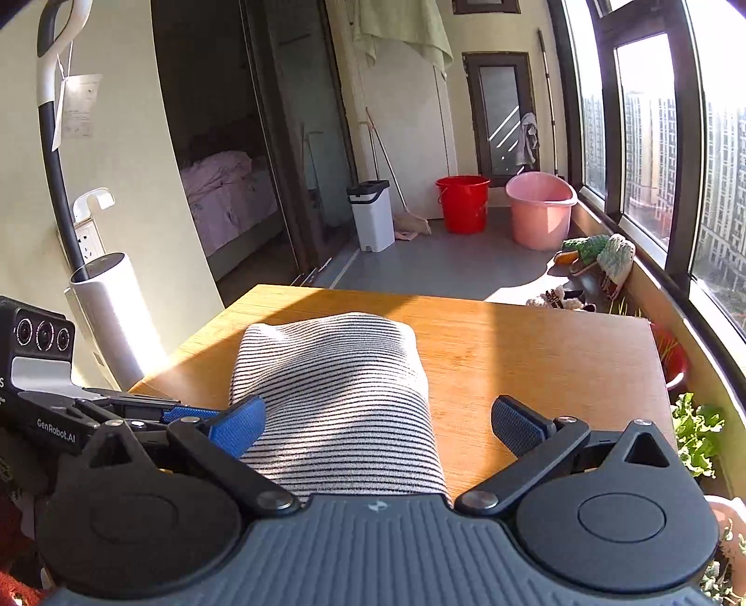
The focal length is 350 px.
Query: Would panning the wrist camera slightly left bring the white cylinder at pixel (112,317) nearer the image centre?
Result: Yes.
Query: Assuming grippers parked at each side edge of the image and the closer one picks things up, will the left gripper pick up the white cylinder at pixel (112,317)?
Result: Yes.
